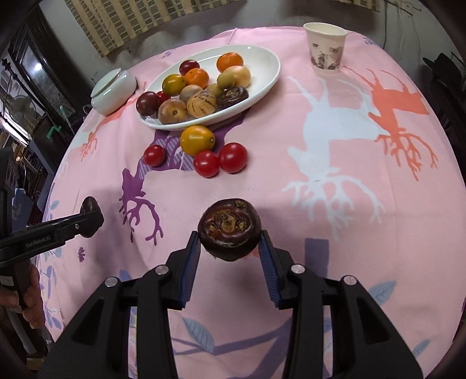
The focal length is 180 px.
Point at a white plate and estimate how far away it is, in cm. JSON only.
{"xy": [262, 63], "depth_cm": 25.5}
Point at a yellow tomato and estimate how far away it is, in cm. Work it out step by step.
Pixel: (196, 138)
Endpoints: (180, 145), (213, 133)
Apparent size = √((213 - 180)² + (145 - 133)²) = 35 px
True size ≈ 4.0 cm
Distance from the camera = focal length × true size / apparent size = 180 × 4.0 / 35 = 20.6 cm
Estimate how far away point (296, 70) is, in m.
0.242
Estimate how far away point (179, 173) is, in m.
0.216
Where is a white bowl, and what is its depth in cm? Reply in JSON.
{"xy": [112, 91], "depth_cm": 31.5}
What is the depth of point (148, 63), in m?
0.427
